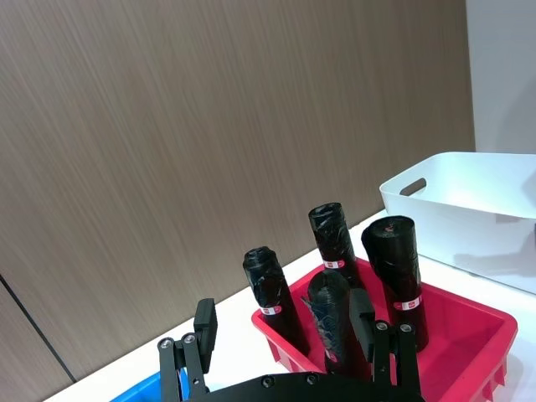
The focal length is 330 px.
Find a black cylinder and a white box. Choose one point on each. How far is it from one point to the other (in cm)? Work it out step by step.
Black cylinder: pixel (261, 265), depth: about 37.8 cm
White box: pixel (473, 213), depth: about 42.3 cm
Offset in the image plane: about 27.9 cm
Depth offset = 42.3 - 37.8 = 4.5 cm
Distance = sqrt(offset in the image plane^2 + depth offset^2) = sqrt(27.9^2 + 4.5^2) = 28.3 cm
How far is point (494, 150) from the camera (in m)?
0.818
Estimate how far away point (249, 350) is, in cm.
47.8
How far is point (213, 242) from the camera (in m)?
0.580
